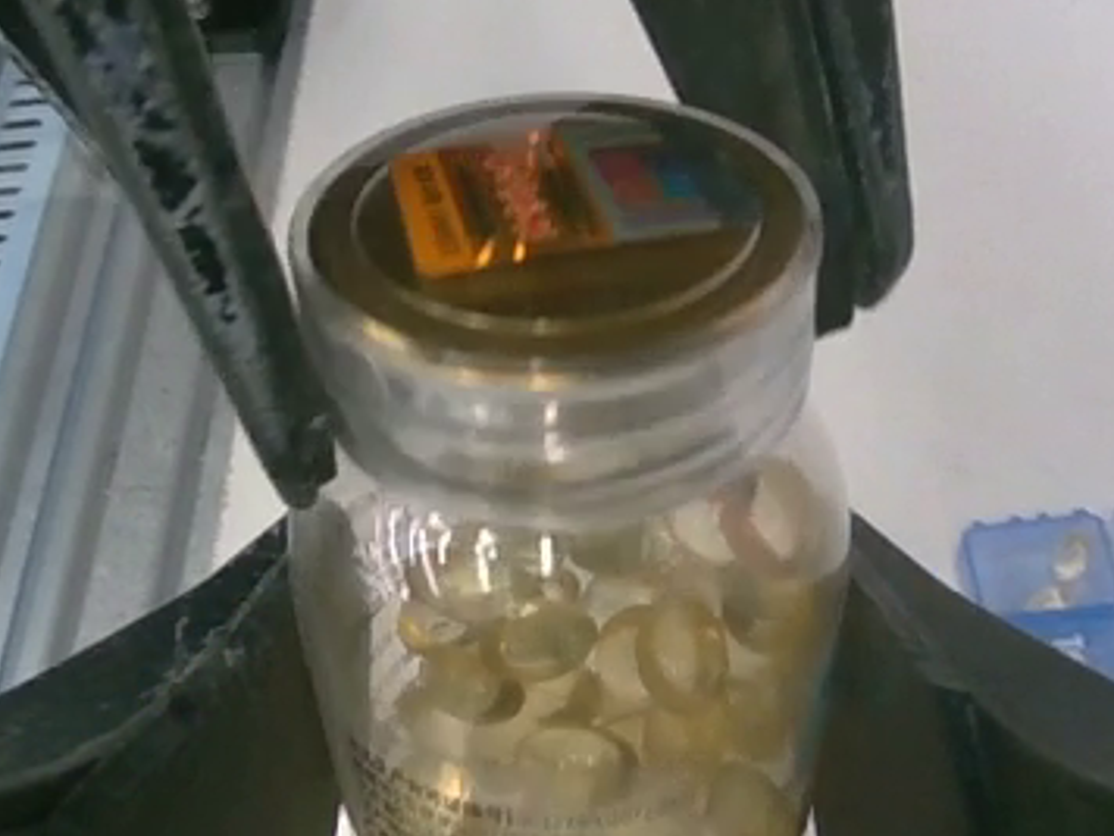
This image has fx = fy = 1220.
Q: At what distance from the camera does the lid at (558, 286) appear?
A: Depth: 80 mm.
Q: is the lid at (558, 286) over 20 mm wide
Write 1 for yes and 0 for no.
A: 1
